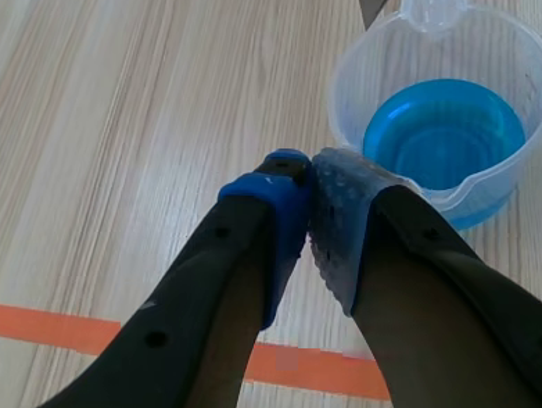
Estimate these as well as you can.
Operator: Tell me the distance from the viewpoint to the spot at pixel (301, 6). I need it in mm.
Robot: 386 mm
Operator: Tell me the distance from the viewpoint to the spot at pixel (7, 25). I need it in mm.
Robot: 483 mm
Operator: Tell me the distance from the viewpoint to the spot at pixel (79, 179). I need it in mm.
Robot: 383 mm
